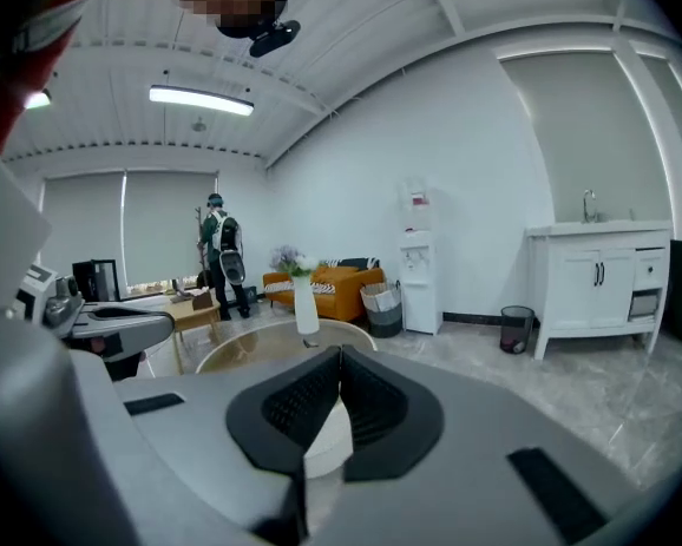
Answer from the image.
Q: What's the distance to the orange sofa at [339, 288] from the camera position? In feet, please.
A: about 4.9ft
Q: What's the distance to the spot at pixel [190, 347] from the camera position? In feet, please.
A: about 4.9ft
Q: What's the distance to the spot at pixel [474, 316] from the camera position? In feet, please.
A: about 4.4ft
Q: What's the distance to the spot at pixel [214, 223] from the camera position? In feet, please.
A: about 6.5ft
